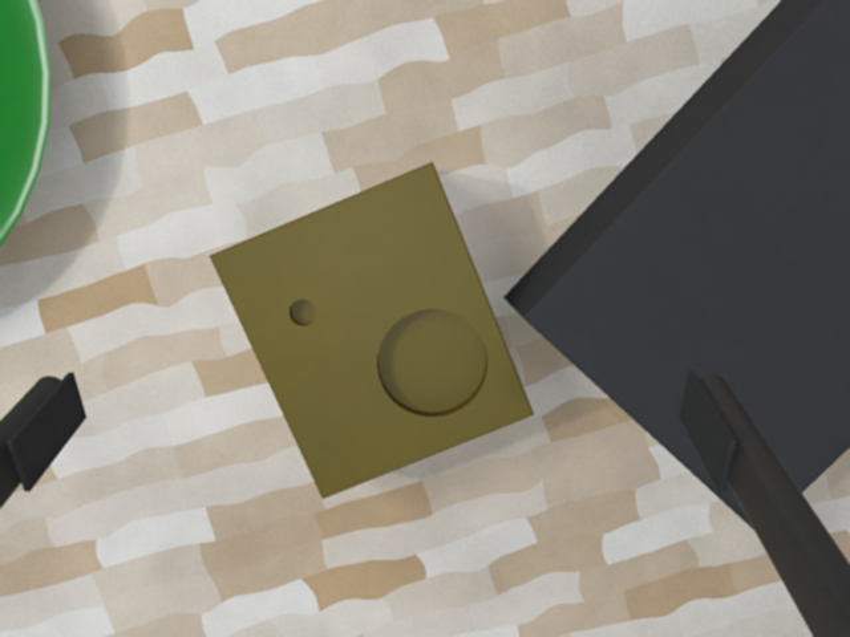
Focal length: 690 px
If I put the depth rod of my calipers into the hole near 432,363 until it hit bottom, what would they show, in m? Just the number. 0.005
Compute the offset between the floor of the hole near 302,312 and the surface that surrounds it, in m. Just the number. 0.004
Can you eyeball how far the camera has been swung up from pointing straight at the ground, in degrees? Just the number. 10
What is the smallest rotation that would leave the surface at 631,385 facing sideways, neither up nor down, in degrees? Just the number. 90
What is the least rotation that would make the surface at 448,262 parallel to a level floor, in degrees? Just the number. 0
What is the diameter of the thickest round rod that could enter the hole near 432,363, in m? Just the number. 0.034
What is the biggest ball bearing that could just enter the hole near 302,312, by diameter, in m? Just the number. 0.008
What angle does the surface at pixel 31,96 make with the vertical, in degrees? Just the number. 66
